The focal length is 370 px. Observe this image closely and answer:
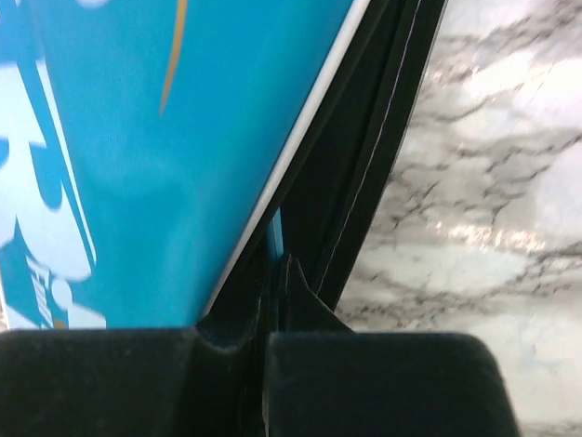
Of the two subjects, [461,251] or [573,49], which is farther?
[461,251]

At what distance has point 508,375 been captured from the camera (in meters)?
0.179

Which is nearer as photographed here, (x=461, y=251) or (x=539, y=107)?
(x=539, y=107)

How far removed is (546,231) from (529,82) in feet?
0.205

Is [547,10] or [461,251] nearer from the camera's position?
[547,10]

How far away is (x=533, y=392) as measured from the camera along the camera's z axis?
7.04 inches

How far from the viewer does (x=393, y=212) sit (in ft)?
0.541

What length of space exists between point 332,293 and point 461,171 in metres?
0.081

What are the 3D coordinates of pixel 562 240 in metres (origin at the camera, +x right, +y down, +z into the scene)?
(0.115, 0.009, 0.152)

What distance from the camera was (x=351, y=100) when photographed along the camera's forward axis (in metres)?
0.144

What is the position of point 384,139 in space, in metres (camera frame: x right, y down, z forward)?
(0.039, -0.032, 0.150)

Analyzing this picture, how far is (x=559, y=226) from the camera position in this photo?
0.151 metres

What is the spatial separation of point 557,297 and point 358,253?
0.091 metres

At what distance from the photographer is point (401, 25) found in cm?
13.3

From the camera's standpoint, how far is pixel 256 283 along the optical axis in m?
0.114

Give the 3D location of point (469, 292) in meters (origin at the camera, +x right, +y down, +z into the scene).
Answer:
(0.084, 0.035, 0.169)

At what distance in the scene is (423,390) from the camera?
3.1 cm

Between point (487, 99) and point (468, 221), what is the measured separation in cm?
5.1

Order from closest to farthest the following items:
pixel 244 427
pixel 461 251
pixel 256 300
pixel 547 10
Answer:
pixel 244 427
pixel 256 300
pixel 547 10
pixel 461 251

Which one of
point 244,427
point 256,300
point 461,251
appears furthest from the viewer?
point 461,251

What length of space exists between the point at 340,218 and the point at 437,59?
0.075m

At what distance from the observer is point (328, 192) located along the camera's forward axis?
15.8 cm

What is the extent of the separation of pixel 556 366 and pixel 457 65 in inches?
5.83
